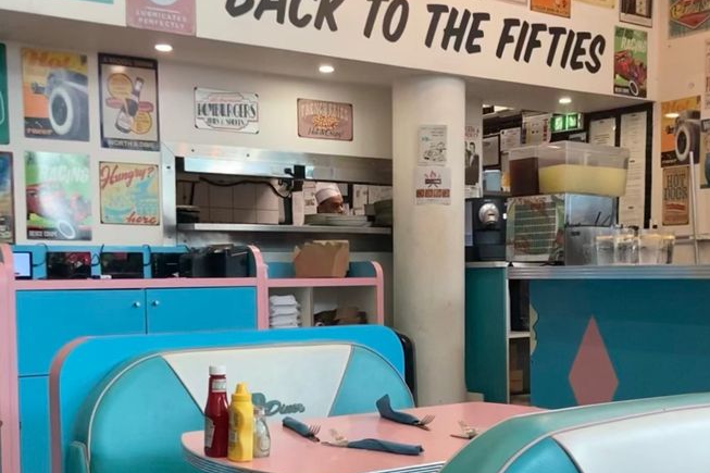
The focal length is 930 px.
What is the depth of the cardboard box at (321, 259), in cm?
572.7
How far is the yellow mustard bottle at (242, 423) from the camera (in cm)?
215.6
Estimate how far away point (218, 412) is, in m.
2.244
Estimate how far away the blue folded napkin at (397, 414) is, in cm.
269.9
